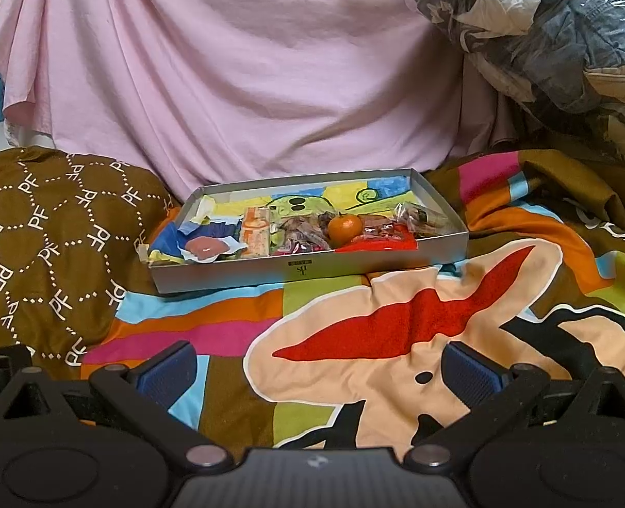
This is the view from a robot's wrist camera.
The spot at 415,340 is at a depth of 33 centimetres.
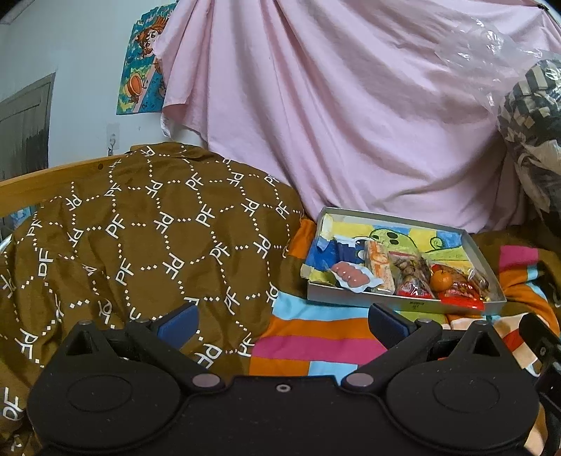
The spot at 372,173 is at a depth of 55 centimetres.
